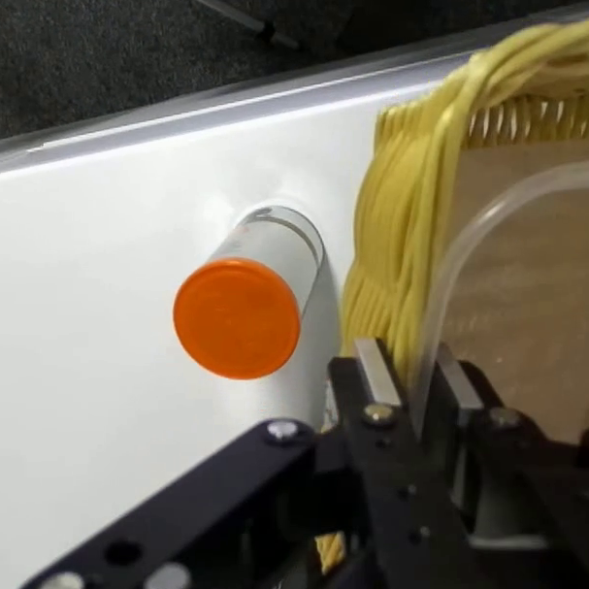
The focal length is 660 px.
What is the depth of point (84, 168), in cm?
51.4
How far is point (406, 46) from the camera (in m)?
1.184
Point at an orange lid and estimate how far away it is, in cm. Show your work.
Position in the image: (235, 306)
Edge pixels: (174, 318), (300, 318)
Apparent size = 300 - 174 = 126 px
Real size ≈ 7.5 cm
Depth = focal length × real size / apparent size = 660 × 7.5 / 126 = 39.3 cm
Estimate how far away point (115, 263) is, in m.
0.541
